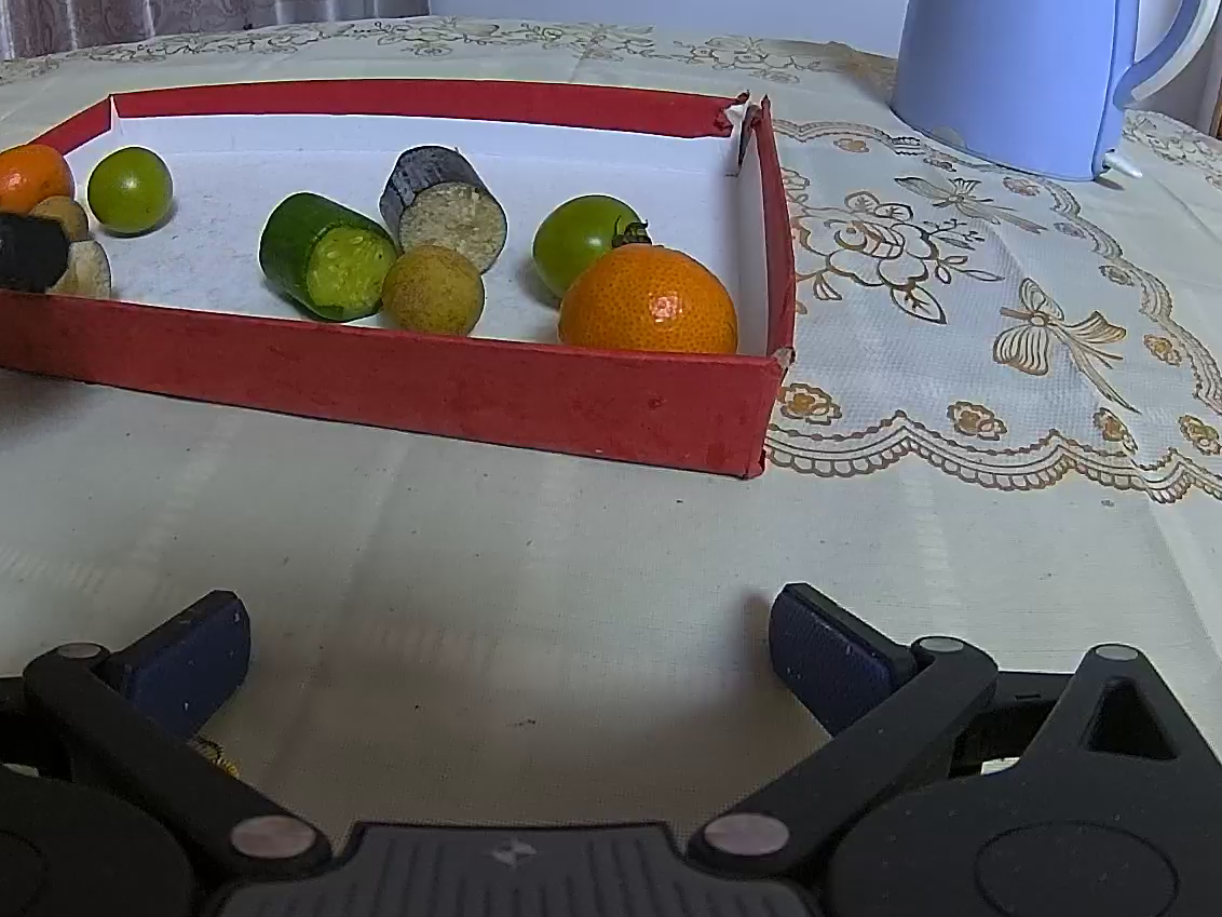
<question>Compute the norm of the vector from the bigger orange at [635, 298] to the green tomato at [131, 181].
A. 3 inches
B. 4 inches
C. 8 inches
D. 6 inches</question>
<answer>C</answer>
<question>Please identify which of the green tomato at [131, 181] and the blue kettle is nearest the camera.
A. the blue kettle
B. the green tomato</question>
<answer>B</answer>
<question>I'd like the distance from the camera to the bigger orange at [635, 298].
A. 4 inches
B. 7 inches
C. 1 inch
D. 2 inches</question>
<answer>B</answer>
